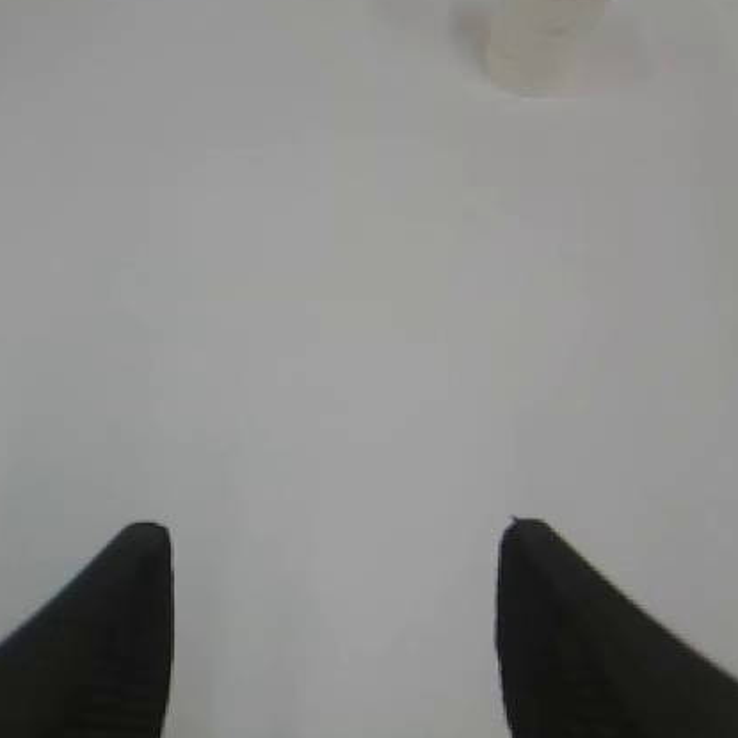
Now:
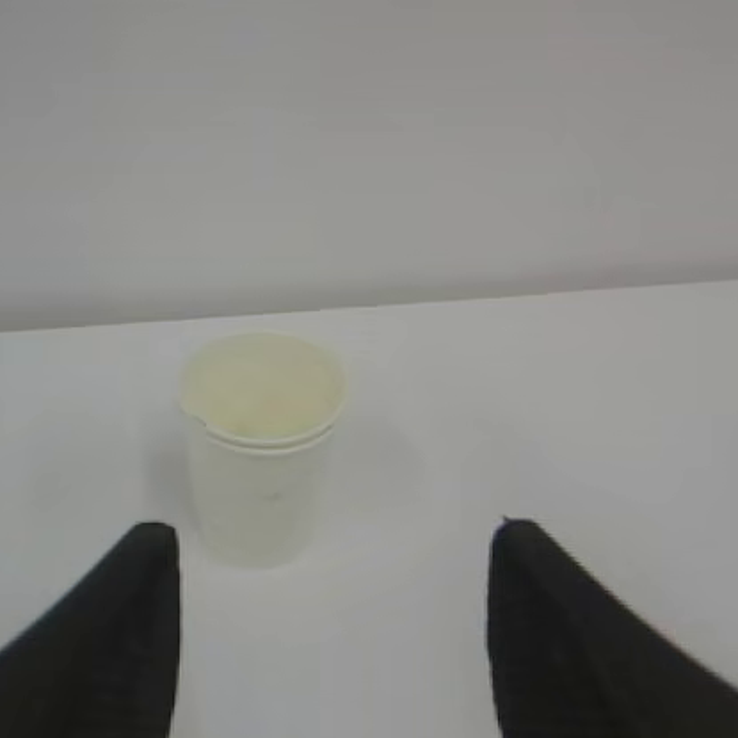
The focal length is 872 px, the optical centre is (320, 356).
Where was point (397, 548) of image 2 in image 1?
[629, 112]
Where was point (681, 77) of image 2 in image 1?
out of view
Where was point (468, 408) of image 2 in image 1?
[712, 42]
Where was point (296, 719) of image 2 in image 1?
[538, 179]
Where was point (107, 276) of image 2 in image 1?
out of view
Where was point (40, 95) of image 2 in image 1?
out of view
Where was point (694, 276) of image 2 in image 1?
out of view
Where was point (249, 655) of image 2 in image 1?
[514, 140]
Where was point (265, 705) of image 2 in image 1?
[520, 167]
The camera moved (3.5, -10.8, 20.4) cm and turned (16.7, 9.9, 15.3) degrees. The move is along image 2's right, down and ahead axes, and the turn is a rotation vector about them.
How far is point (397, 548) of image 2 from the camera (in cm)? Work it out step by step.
In image 1: (629, 112)
Lens distortion: small
Corrected for the turn = (629, 112) rotated by (-16.7, -9.9, -15.3) degrees = (423, 327)
Parallax in y = 327 - 548 = -221 px
Pixels from centre = 327 - 356 = -29 px
Depth = (focal length × move down - pixels from centre × move ahead) / parallax = (872 × (-10.8) - (-29) × 20.4) / (-221) = (-9417.6 - (-591.6)) / (-221) = -8826 / (-221) = 39.9 cm
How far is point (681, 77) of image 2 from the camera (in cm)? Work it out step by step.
In image 1: out of view, so can't triangulate
Estimated depth ≈ 52.0 cm
